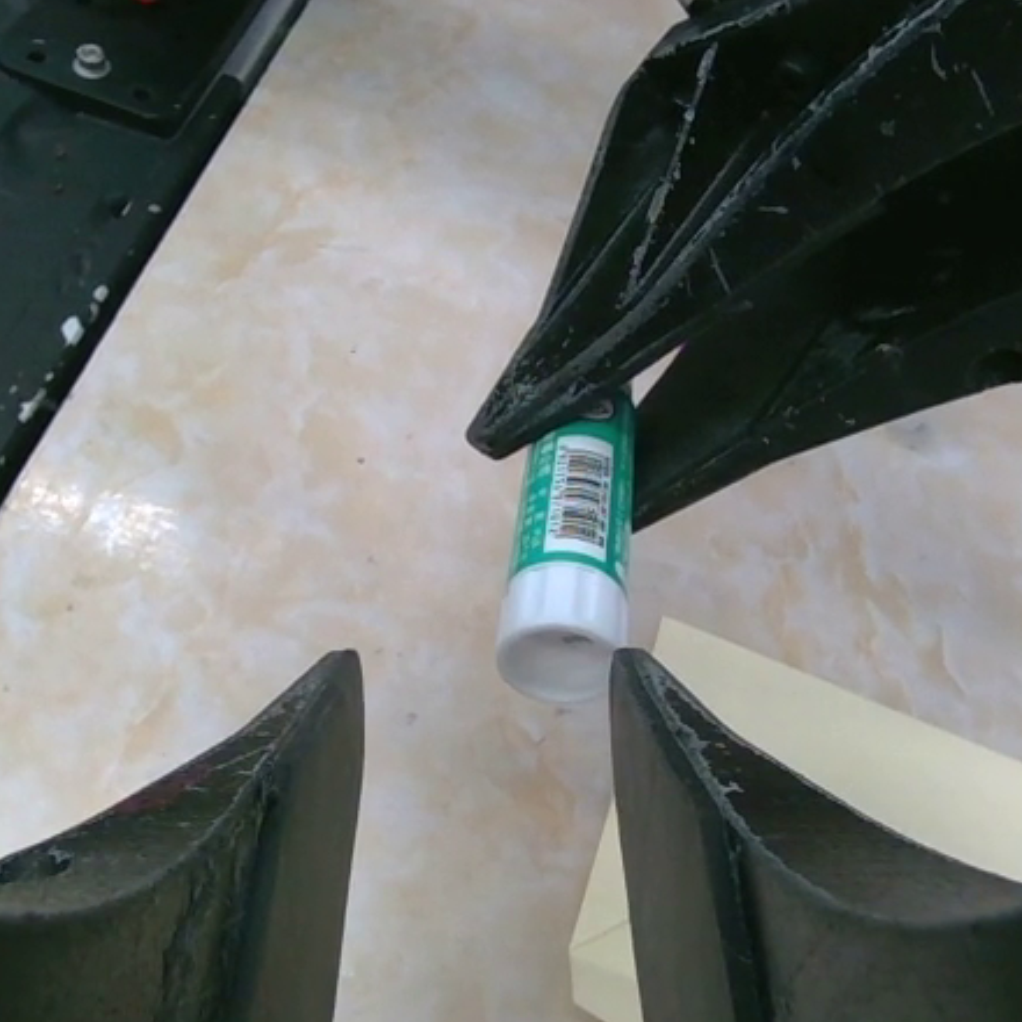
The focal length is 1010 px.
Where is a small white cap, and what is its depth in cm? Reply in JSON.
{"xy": [565, 609], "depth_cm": 14.3}
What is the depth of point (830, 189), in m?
0.141
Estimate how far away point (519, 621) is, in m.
0.145
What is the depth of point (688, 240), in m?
0.164
